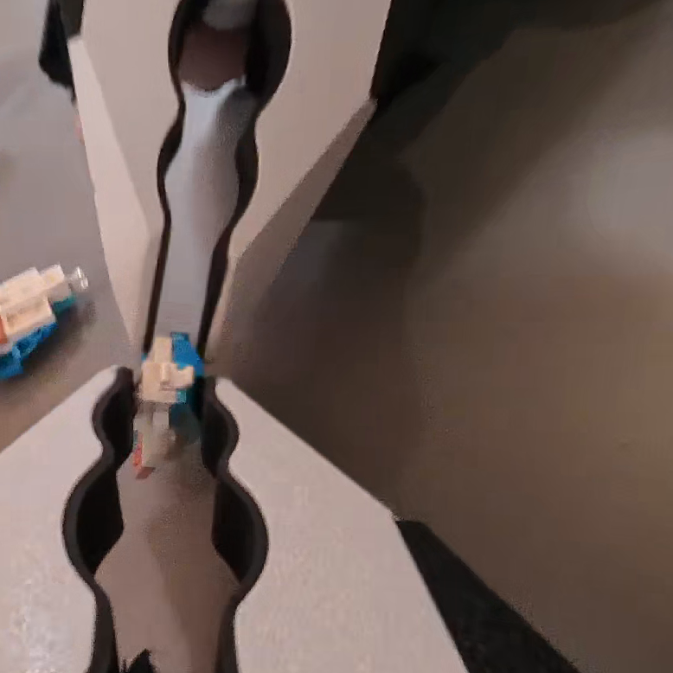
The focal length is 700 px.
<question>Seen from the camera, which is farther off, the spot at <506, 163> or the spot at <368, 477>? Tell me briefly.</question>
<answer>The spot at <506, 163> is the more distant one.</answer>
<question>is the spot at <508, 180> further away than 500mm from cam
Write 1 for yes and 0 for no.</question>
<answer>0</answer>
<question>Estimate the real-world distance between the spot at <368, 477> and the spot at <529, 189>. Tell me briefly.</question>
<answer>roughly 90mm</answer>
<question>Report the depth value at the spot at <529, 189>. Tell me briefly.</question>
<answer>Roughly 206mm from the viewpoint.</answer>
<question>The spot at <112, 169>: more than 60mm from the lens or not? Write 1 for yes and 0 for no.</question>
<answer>1</answer>
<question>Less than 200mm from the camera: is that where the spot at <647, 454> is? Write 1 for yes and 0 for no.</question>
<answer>1</answer>
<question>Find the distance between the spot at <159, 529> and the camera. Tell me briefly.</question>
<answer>163mm, roughly.</answer>
